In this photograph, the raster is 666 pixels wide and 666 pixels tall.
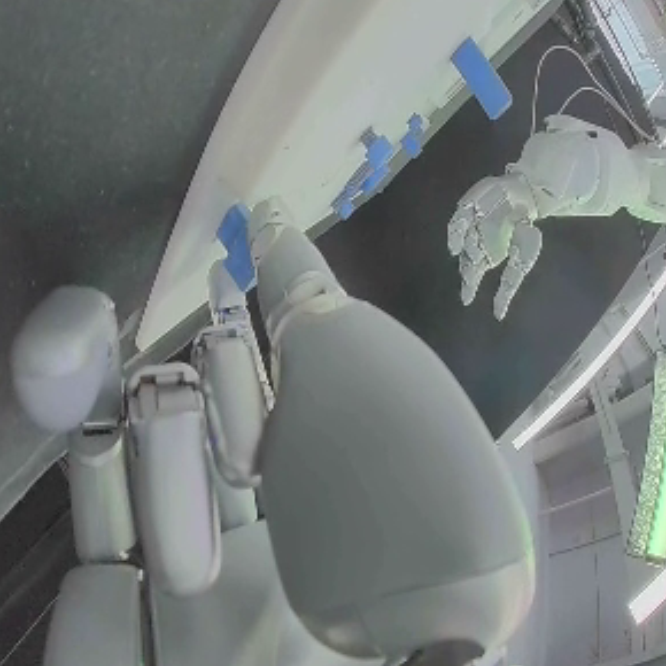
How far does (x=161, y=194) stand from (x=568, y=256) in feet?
4.960

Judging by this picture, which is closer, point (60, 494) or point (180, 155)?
point (180, 155)

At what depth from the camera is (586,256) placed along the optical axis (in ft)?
3.644

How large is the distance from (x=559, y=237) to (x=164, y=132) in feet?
4.812

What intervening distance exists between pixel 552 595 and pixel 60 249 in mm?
3289

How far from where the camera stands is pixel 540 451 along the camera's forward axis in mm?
2770

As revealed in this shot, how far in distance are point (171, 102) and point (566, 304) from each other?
1573mm

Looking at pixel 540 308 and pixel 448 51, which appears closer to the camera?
pixel 448 51

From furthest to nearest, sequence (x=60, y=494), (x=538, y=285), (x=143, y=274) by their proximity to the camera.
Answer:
(x=538, y=285), (x=60, y=494), (x=143, y=274)

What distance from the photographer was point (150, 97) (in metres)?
0.051

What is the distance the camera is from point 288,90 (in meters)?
0.073

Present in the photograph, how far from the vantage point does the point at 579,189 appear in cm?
29.6

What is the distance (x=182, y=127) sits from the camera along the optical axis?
6.8cm

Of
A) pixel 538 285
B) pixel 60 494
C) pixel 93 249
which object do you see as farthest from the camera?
pixel 538 285

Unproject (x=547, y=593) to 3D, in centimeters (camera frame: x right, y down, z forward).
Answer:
(189.4, 179.1, 197.7)

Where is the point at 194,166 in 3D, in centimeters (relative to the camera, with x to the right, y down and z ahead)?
(-4.3, -4.2, 8.6)

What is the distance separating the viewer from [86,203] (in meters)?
0.056

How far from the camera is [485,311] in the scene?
48.25 inches

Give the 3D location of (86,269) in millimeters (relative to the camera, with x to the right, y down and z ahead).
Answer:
(-73, -15, 73)

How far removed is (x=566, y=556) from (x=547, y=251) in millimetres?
2373

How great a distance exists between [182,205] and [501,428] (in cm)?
163.7

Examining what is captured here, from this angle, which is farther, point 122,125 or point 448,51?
point 448,51

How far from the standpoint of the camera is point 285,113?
0.079 meters
